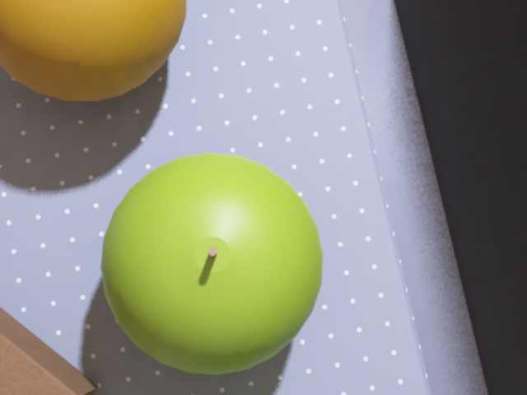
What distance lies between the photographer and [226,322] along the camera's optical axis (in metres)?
0.26

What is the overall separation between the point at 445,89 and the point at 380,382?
0.80 metres

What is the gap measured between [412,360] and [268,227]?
95mm

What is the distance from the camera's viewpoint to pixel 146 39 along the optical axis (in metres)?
0.28

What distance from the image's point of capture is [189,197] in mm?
264

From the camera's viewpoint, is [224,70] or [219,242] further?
[224,70]

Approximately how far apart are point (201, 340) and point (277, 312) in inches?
0.97

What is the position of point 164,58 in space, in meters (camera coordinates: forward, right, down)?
(0.300, -0.034, -0.048)

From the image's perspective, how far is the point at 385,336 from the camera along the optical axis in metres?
0.33

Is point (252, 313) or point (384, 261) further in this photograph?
point (384, 261)

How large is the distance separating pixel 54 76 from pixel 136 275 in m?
0.07

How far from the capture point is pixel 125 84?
29.5 cm

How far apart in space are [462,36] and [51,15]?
77.9cm

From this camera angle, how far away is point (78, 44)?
0.27 metres

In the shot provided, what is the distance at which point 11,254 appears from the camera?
1.054 feet

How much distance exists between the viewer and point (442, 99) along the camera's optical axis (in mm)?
1098

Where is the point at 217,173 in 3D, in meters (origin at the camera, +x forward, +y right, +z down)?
(0.271, -0.014, -0.008)

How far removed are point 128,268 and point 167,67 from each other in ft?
0.33

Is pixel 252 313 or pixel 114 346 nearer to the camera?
pixel 252 313

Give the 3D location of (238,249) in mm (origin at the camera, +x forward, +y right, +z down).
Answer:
(259, -7, 15)

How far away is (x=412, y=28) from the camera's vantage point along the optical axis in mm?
1164
